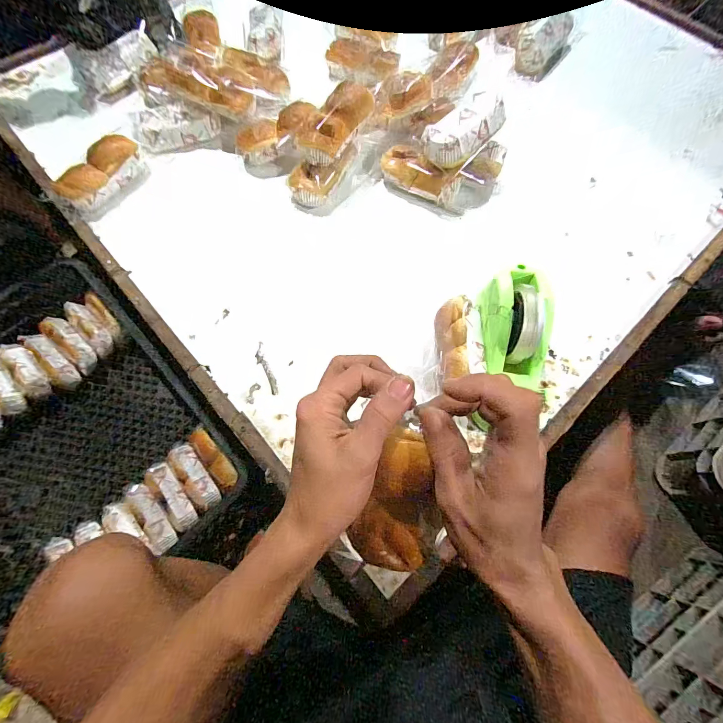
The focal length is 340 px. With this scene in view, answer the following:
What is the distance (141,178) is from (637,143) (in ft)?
3.030

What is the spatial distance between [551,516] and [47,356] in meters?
1.001

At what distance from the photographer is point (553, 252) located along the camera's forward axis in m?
0.570

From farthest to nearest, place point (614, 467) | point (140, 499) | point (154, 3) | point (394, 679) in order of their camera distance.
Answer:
1. point (154, 3)
2. point (140, 499)
3. point (614, 467)
4. point (394, 679)

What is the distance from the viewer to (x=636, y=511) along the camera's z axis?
1.609 ft

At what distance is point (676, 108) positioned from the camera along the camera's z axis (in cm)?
69.4

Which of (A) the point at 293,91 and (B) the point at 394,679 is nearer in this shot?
(B) the point at 394,679

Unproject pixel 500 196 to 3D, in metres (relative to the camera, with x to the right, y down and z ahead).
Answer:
(0.242, -0.286, 0.595)

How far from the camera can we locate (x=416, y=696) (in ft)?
1.127

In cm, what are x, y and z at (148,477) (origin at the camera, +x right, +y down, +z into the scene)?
(-39.4, 21.5, 63.4)

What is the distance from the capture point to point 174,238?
1.877 feet

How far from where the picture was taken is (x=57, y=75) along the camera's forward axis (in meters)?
0.723

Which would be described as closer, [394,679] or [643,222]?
[394,679]

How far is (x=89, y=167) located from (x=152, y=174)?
89 mm

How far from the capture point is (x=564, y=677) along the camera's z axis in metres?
0.200

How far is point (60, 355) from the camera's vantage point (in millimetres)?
730

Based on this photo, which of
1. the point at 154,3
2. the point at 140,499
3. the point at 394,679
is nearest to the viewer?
the point at 394,679

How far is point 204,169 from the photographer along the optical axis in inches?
24.35

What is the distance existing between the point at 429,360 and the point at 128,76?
32.61 inches

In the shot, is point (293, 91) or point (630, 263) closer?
point (630, 263)

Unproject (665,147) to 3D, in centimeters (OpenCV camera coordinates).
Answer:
(58.8, -41.4, 66.5)

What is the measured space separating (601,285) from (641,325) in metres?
0.083

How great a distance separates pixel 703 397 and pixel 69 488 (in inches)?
54.17
